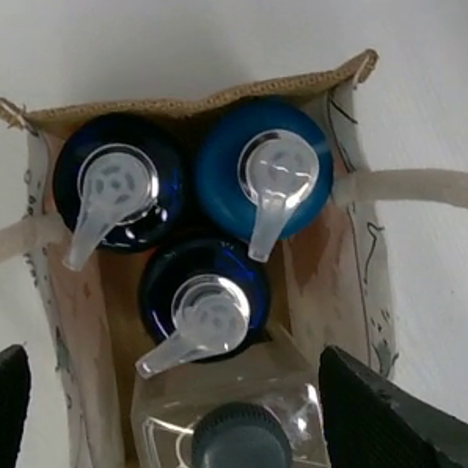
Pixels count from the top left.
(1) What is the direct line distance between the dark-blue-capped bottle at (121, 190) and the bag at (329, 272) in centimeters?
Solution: 12.3 centimetres.
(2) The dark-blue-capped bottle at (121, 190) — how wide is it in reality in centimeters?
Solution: 5.1 centimetres.
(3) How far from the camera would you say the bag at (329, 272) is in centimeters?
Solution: 28.2 centimetres.
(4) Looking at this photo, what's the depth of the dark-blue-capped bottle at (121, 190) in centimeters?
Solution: 19.8 centimetres.
